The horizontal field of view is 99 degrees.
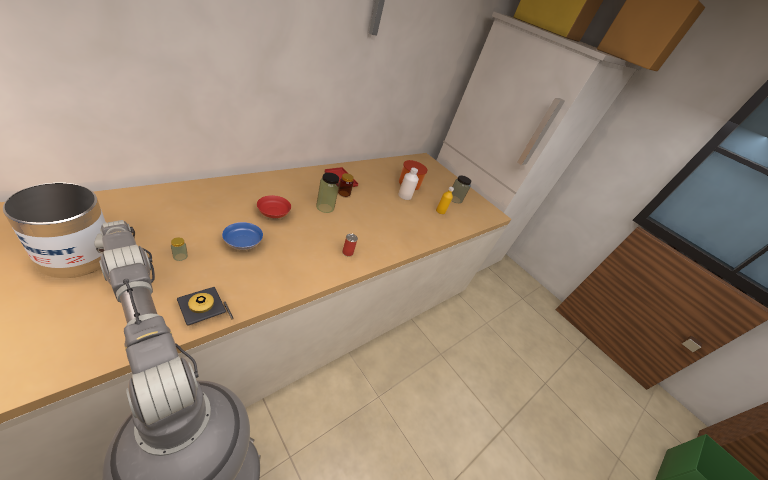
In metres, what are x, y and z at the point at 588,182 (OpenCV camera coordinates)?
(1.776, -0.499, 2.848)

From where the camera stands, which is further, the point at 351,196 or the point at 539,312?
the point at 539,312

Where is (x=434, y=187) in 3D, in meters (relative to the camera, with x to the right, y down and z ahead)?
(0.392, -0.408, 2.545)

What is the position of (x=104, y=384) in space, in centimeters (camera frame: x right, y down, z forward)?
(-91.1, 47.1, 106.8)

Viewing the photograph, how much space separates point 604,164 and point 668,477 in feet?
7.313

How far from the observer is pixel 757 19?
195.3 centimetres

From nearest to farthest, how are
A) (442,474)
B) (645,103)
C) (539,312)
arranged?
(442,474)
(645,103)
(539,312)

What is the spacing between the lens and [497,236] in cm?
256.8

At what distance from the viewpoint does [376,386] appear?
6.991ft

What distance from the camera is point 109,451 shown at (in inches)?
31.69

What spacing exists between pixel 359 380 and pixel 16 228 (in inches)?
69.45

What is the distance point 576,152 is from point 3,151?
344.8 cm

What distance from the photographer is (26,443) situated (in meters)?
1.032

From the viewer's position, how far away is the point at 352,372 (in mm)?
2157

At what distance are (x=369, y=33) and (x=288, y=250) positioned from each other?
136.0 centimetres

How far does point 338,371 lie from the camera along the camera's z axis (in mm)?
2137

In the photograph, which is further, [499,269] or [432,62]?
[499,269]

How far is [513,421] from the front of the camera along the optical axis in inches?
86.86

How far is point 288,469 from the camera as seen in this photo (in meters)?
1.683

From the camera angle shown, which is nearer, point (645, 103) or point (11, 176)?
point (11, 176)

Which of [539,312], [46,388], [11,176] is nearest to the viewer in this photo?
[46,388]

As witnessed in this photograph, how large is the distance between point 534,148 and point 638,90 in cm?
103.5

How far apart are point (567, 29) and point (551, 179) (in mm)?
1092
